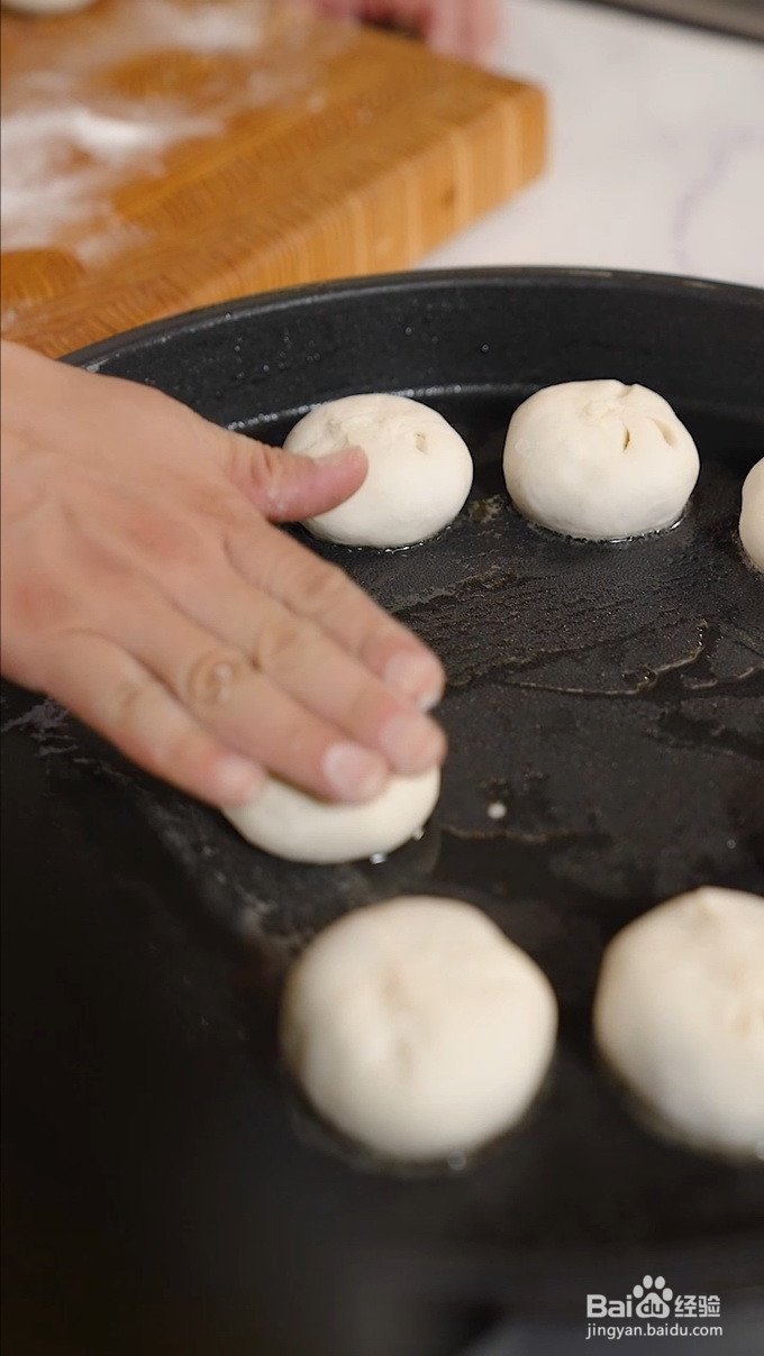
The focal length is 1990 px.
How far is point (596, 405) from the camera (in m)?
0.684
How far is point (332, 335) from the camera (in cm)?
72.1
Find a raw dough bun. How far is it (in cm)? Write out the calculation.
Location: (417, 1027)
Edges: (287, 986), (547, 1068)
Apparent size = √((547 - 287)² + (1068 - 986)²) = 273 px
Real size ≈ 7.3 cm
Distance = focal length × real size / apparent size = 1990 × 7.3 / 273 = 53.2 cm
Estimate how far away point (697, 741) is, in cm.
62.2
